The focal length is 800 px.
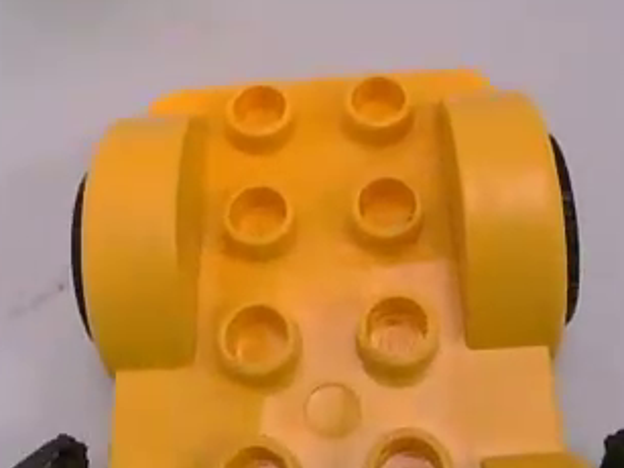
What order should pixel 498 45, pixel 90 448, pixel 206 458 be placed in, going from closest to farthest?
pixel 206 458, pixel 90 448, pixel 498 45

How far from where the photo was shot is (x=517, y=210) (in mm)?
90

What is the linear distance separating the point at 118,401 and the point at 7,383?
0.034 metres

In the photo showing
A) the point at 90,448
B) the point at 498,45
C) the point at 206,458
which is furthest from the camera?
the point at 498,45

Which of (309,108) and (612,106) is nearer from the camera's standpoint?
(309,108)

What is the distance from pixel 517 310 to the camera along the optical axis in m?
0.091

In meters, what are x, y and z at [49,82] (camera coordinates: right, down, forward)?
(-0.048, -0.028, 0.145)

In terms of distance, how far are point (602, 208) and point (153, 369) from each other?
0.073 m

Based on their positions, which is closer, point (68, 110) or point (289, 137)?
point (289, 137)

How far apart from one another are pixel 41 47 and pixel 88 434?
0.074m

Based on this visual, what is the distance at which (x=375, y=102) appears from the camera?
109 mm

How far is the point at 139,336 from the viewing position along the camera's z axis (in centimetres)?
9.4

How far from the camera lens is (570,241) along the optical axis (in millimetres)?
99

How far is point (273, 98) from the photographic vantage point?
0.359 feet

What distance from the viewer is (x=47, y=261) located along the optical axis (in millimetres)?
128

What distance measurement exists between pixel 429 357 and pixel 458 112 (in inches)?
1.20

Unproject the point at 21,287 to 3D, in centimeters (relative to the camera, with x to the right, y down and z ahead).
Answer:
(-4.5, 0.8, 12.6)

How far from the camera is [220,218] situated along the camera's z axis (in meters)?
0.103

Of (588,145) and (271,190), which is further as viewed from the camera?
(588,145)

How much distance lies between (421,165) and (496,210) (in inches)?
0.67

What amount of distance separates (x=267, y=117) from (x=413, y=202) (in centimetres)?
2.5

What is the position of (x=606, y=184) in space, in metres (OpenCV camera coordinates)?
(0.047, -0.008, 0.125)

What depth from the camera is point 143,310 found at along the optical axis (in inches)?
3.65
